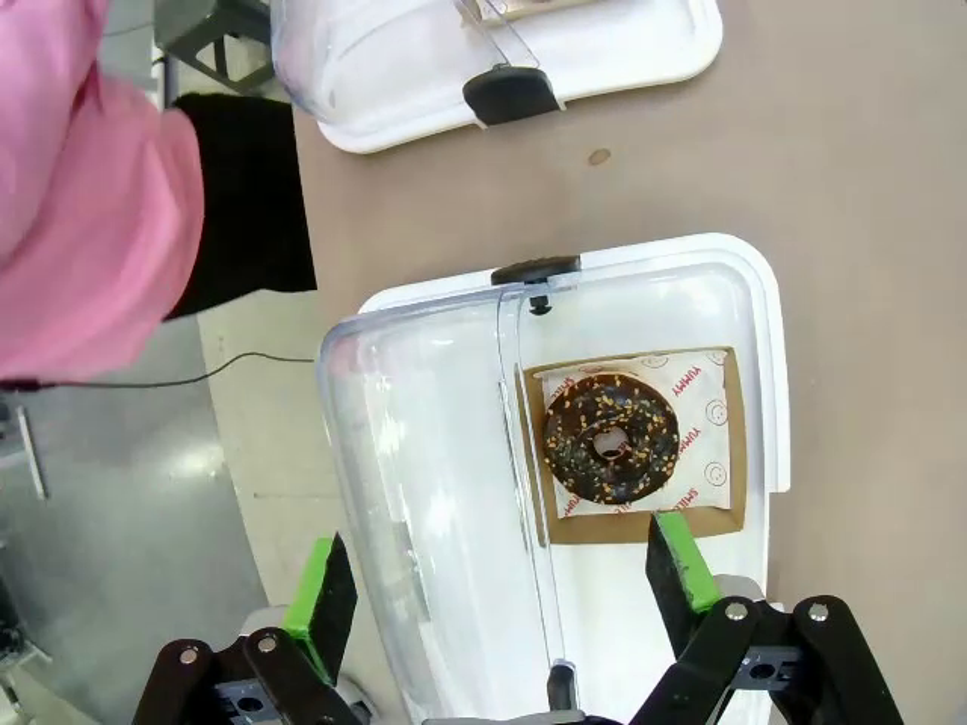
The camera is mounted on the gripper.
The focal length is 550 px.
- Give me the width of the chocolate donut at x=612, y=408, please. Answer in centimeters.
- 9.0 cm
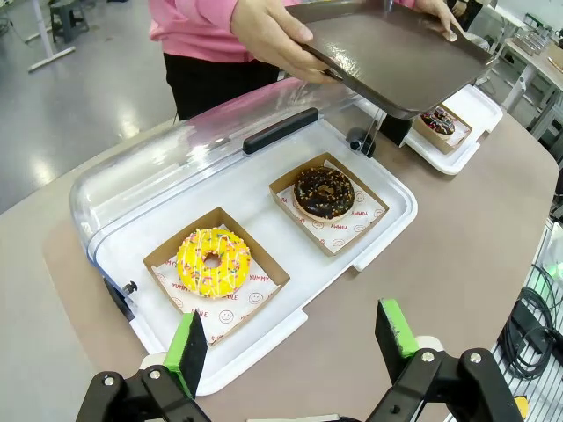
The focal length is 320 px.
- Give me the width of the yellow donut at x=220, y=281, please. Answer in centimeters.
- 9.3 cm
